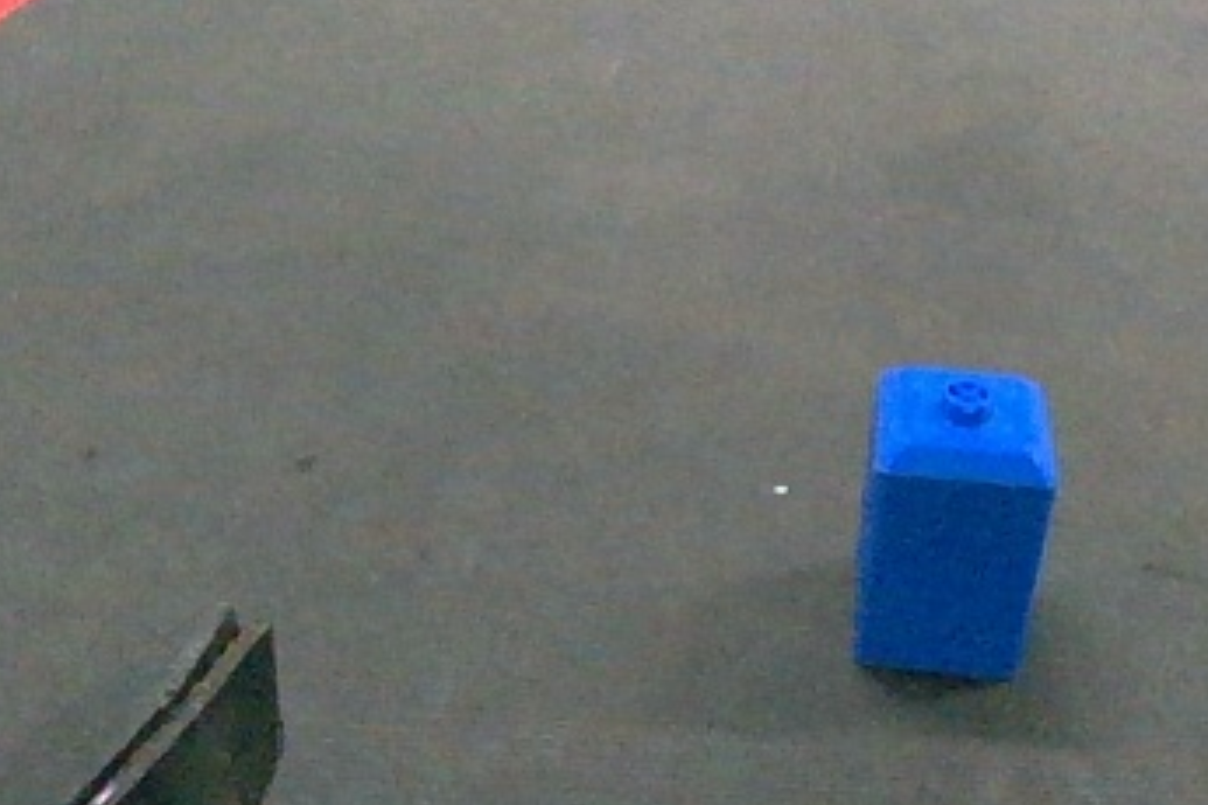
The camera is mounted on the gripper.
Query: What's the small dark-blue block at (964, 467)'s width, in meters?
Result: 0.046 m.
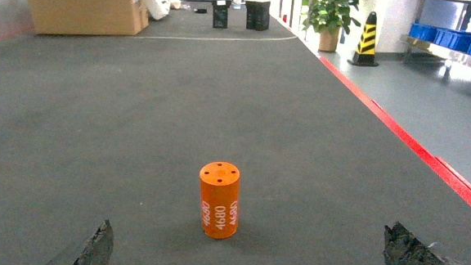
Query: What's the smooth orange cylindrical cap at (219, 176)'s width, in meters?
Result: 0.040 m.
